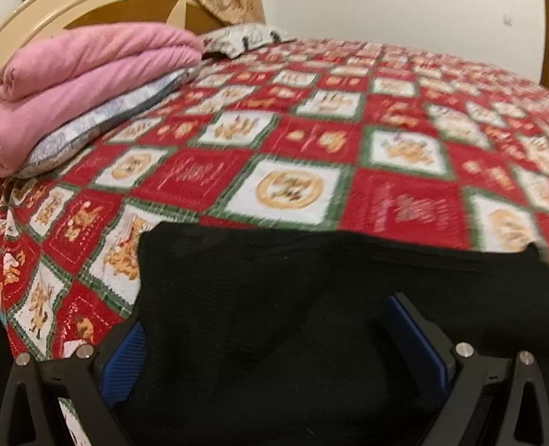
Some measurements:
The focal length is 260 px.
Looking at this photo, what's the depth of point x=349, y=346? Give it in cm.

10.4 centimeters

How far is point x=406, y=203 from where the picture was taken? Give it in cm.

17.3 centimeters

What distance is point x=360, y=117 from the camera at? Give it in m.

0.289 meters

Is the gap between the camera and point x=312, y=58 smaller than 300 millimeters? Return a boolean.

False

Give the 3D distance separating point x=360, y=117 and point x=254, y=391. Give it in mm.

303 millimeters

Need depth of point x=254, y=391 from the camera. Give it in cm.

9.4 centimeters

